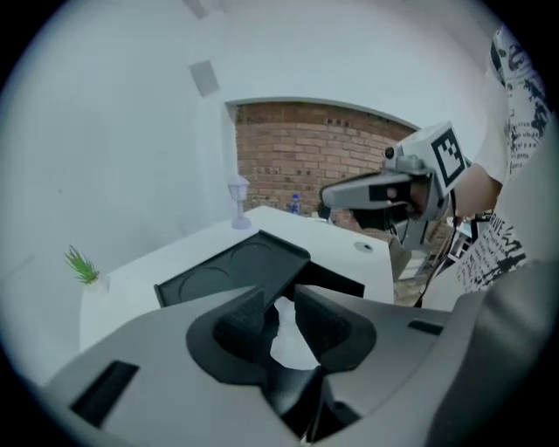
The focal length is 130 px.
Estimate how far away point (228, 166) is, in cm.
105.0
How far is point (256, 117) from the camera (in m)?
0.984
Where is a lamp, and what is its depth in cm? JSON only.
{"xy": [238, 183], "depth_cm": 44.1}
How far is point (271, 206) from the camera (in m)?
1.353
